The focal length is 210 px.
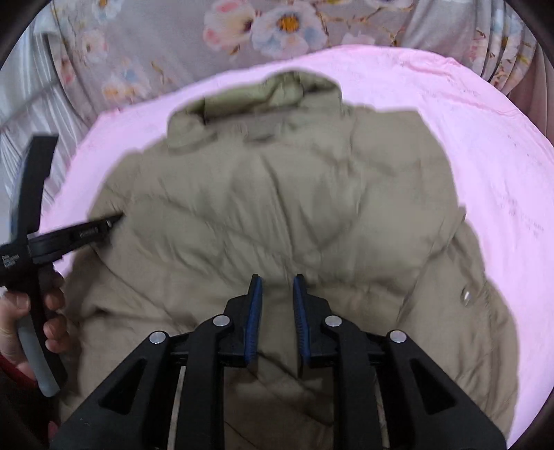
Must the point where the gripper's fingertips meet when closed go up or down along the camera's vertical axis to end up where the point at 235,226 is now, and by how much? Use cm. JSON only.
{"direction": "up", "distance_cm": 3.5}

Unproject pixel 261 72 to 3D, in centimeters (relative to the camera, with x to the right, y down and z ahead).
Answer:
(-3.9, -40.3, 46.1)

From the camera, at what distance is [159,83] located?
1.849 feet

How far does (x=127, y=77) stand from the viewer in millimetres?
504

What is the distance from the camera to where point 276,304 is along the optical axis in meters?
0.117

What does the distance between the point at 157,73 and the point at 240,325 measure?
82.8cm

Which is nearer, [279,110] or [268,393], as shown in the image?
[268,393]

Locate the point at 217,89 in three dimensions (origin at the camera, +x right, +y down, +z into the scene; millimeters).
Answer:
(-157, -358, 467)

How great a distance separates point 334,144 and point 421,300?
135 millimetres

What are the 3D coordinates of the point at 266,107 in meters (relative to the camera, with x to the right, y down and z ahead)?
(-0.016, -0.179, 0.292)

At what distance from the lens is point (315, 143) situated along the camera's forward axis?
16.9cm

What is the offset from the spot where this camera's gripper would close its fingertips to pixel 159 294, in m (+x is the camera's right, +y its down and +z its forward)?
(-0.088, 0.015, 0.005)

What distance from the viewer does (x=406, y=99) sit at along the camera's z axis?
288 millimetres

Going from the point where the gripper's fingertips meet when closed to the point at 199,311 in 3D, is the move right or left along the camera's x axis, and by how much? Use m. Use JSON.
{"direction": "left", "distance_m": 0.051}

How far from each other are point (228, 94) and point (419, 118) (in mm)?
271

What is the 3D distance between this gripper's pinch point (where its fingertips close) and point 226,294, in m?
0.034

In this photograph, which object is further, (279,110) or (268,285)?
(279,110)

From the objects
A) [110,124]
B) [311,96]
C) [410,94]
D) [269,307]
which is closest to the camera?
[269,307]

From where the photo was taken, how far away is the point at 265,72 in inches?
18.01

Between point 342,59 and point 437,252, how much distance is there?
22.56 inches

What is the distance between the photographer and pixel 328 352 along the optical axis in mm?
62

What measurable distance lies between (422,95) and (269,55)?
45.9cm

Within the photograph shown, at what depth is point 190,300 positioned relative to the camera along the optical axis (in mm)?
129

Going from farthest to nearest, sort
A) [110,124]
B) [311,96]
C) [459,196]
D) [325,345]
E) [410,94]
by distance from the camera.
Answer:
[110,124], [410,94], [311,96], [459,196], [325,345]

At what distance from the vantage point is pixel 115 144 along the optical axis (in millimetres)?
487

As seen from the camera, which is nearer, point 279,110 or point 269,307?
point 269,307

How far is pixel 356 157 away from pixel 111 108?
1.026 metres
